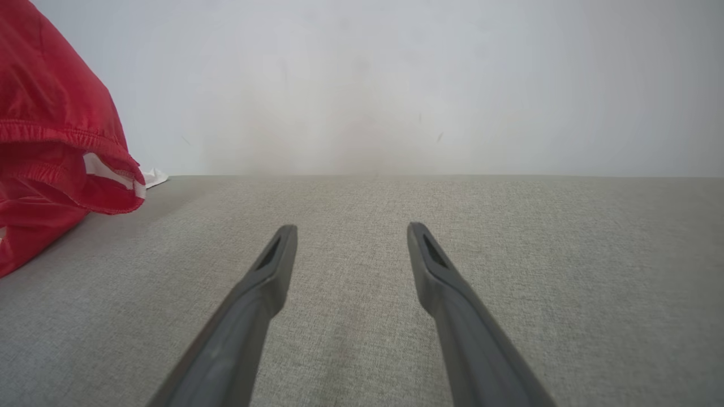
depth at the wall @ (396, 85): 16.8 inches.
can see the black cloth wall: No.
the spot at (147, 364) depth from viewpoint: 6.3 inches.
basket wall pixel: Not found.
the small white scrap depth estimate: 17.5 inches.
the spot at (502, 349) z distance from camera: 2.4 inches.
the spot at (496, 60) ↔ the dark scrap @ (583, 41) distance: Dark scrap not found.
